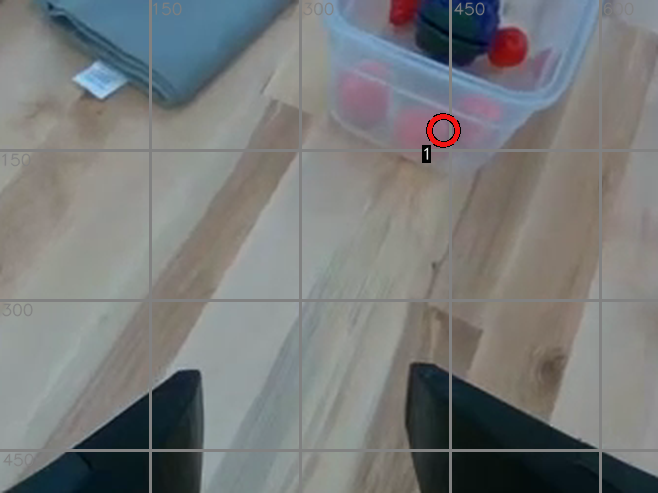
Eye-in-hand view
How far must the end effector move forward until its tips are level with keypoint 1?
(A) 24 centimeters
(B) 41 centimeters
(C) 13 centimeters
A
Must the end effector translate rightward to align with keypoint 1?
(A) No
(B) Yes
B
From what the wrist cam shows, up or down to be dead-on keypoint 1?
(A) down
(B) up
B
